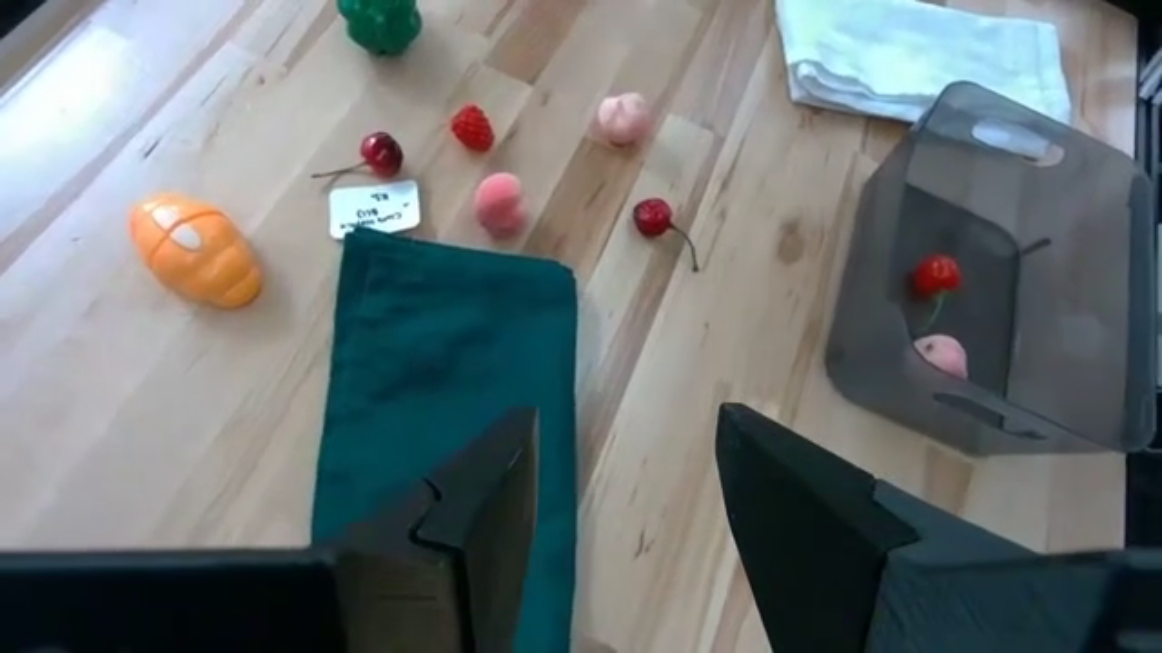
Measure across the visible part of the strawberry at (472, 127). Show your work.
True size ≈ 2.7 cm
Endpoints: (457, 112), (490, 145)
Apparent size = √((490 - 457)² + (145 - 112)²) = 47 px
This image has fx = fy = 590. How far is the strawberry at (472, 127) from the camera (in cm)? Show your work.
Distance = focal length · true size / apparent size = 590 · 2.7 / 47 = 33.9 cm
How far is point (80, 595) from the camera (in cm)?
3.5
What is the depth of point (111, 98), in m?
0.332
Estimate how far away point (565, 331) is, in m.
0.323
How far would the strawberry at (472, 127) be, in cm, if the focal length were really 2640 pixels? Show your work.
Distance = focal length · true size / apparent size = 2640 · 2.7 / 47 = 151.7 cm
